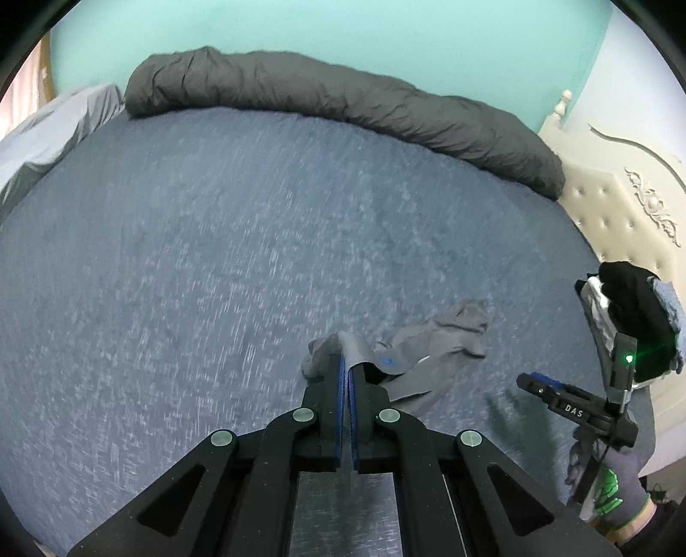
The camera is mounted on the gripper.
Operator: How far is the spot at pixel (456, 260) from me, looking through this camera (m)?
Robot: Approx. 0.447 m
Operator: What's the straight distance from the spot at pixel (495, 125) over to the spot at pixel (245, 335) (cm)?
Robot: Approx. 96.7 cm
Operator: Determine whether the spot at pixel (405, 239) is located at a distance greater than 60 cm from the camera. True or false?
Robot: False
